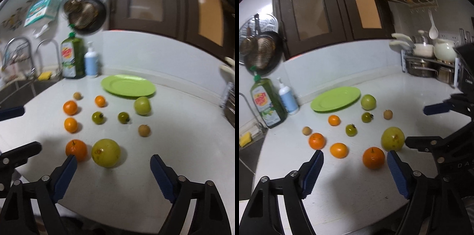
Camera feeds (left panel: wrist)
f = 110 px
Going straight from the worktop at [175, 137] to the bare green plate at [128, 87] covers 27 cm.
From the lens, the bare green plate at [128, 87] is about 44 cm away.
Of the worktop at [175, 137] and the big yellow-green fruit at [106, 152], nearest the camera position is the big yellow-green fruit.
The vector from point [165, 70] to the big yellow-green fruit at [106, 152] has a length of 50 cm.
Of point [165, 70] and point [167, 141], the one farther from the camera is point [165, 70].
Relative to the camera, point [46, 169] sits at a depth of 16 cm.
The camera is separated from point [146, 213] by 12 cm.
